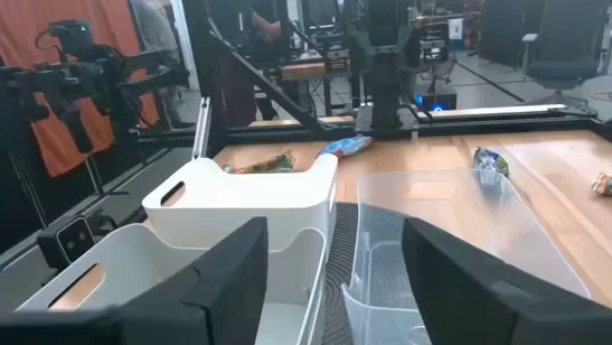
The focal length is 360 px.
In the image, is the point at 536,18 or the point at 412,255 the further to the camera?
the point at 536,18

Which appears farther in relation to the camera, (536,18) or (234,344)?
(536,18)

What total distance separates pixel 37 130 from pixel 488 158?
3038 mm

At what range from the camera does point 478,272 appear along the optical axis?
0.070 meters

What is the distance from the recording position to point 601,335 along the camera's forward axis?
0.043 m

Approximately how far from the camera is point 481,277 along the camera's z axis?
6.8 cm

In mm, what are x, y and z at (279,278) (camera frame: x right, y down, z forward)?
(-24, 95, 322)

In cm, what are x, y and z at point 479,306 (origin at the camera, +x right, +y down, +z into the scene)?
(3.3, 2.6, 6.8)

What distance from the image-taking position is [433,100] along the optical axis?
103.92 inches

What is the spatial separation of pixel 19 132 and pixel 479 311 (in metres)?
3.213

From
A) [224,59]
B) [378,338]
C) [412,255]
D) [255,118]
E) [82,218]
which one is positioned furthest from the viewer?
[255,118]

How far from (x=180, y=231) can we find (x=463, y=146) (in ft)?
1.692

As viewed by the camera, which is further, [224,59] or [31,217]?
[31,217]

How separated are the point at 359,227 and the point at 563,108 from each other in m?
0.620

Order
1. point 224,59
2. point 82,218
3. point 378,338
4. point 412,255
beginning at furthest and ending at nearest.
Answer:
point 224,59
point 82,218
point 378,338
point 412,255

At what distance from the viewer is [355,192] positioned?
537mm

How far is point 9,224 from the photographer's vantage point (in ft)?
8.142

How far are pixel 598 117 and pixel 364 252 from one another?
575 millimetres

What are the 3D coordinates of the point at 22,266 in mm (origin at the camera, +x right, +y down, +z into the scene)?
(-1812, 598, 2272)

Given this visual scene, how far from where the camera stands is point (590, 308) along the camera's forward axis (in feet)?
0.186

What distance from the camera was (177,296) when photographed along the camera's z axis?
0.200ft

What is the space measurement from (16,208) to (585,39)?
4.440 metres

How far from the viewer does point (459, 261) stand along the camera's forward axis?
7.5 centimetres
